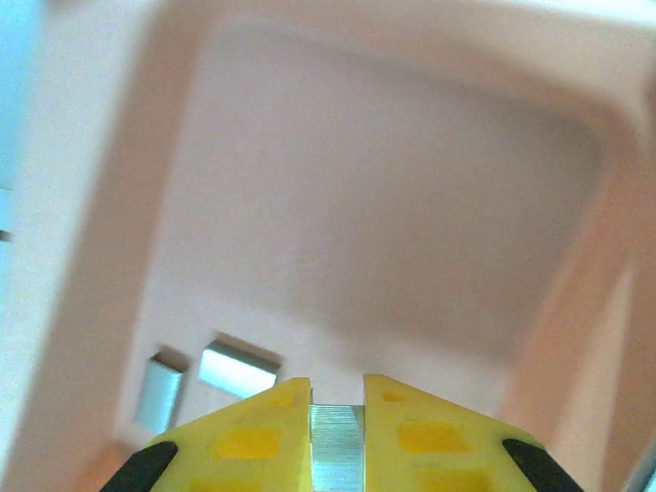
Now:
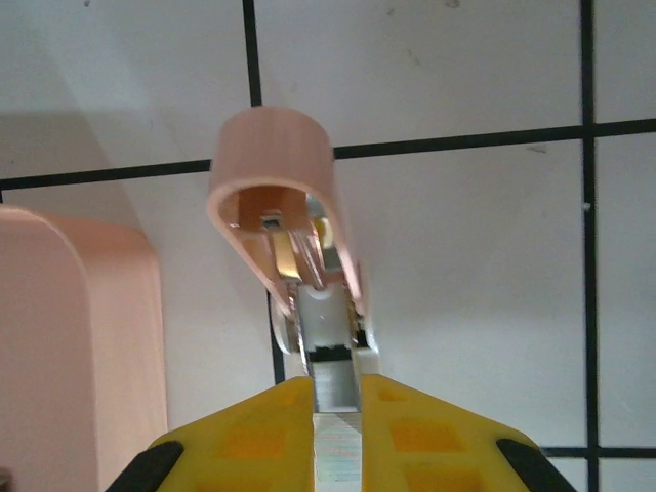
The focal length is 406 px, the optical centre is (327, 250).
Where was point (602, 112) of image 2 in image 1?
out of view
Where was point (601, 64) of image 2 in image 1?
out of view
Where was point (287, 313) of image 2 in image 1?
moved
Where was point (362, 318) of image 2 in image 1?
moved
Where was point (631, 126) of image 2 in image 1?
out of view
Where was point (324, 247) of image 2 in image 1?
moved
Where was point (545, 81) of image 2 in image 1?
out of view
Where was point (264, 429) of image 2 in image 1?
on the gripper
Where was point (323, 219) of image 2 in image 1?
moved
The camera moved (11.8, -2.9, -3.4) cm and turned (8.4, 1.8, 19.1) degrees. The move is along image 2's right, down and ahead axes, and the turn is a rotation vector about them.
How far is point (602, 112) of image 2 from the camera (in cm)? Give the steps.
Same point in image 1: out of view, so can't triangulate
Estimated depth ≈ 11.8 cm
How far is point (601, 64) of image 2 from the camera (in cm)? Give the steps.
Same point in image 1: out of view, so can't triangulate
Estimated depth ≈ 11.7 cm
